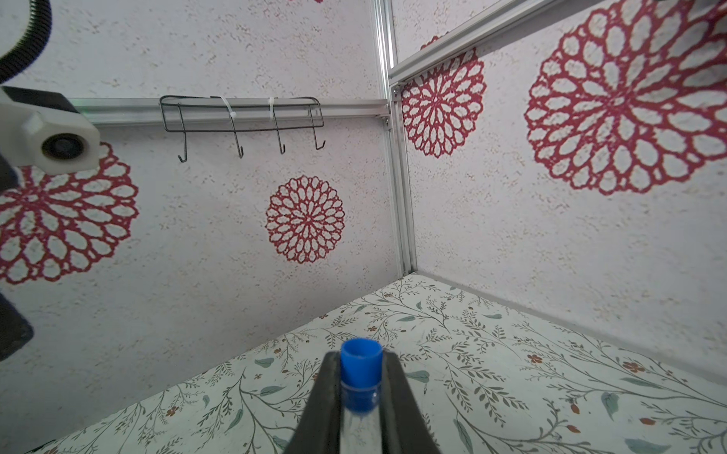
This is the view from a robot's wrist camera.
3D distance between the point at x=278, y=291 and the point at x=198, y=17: 457 mm
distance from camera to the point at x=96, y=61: 343 mm
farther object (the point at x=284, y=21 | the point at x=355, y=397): the point at x=284, y=21
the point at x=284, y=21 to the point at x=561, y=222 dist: 564 mm
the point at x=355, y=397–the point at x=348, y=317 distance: 410 mm
